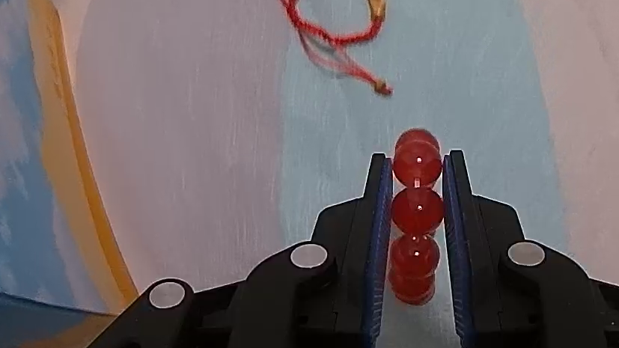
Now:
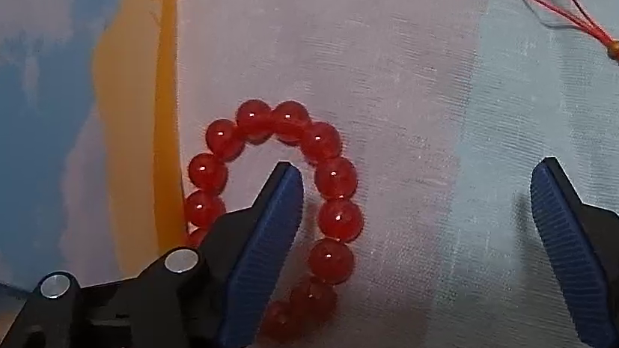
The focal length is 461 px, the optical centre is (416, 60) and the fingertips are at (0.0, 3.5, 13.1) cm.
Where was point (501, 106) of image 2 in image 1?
[304, 137]
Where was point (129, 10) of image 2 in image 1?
[49, 117]
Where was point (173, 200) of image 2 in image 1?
[112, 246]
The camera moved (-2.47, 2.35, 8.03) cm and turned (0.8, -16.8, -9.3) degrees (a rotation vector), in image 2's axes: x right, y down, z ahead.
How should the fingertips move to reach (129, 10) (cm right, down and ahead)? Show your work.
Match in image 1: (49, 117)
Lens distortion: too large to triangulate
Depth: about 14.6 cm
Right of the camera: about -10.6 cm
Down from the camera: about -1.8 cm
From the fingertips = (right, down, depth) - fingertips = (-10.6, -1.8, 14.6) - (0.0, 3.5, 13.1) = (-10.6, -5.3, 1.5) cm
Is that point where the fingertips would close? no
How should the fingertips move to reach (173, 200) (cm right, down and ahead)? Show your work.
Match in image 1: (112, 246)
Lens distortion: too large to triangulate
Depth: about 14.0 cm
Right of the camera: about -8.5 cm
Down from the camera: about 4.9 cm
From the fingertips = (right, down, depth) - fingertips = (-8.5, 4.9, 14.0) - (0.0, 3.5, 13.1) = (-8.5, 1.4, 0.9) cm
Is that point where the fingertips would close? no
